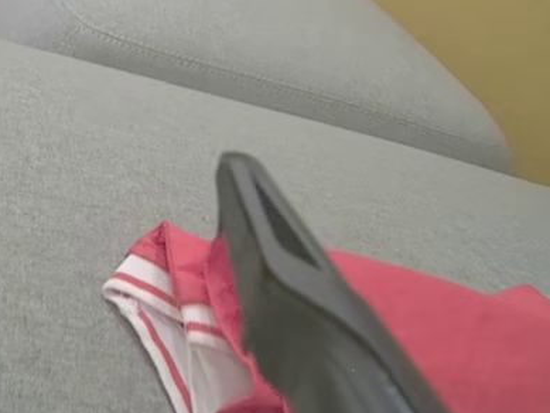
Q: How far is point <270, 265> from where the picture was taken?
(A) 56 millimetres
(B) 213 millimetres
(C) 87 millimetres
(D) 136 millimetres
A: C
Q: If you stretched a string from point <116, 160> straight to point <325, 290>, how long would it be?
(A) 546 millimetres
(B) 262 millimetres
A: B
Q: Is point <441, 118> in front of point <494, 399>, as seen from the camera?
(A) No
(B) Yes
A: A
